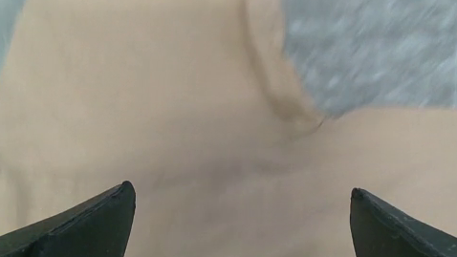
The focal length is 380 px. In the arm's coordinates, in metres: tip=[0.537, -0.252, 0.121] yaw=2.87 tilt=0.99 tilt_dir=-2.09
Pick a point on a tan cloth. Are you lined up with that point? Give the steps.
Tan cloth: at (147, 75)
Spot straight below the gripper: (193, 186)
Error right in the image ≈ -0.031 m
Error up in the image ≈ 0.069 m
Image right, in the arm's axes = (cos(yaw), sin(yaw)) = (cos(2.87), sin(2.87)) = (-0.963, 0.268)
Image up, in the arm's axes = (-sin(yaw), cos(yaw)) = (-0.268, -0.963)
Move = error right × image right + error up × image up = -0.031 × (-0.963, 0.268) + 0.069 × (-0.268, -0.963) = (0.011, -0.075) m
Target = tip + move = (0.537, -0.252) + (0.011, -0.075) = (0.548, -0.327) m
Distance to move = √(0.011² + (-0.075)²) = 0.076 m
Lined up (within 0.02 m)? 0.076 ≥ 0.02, so no
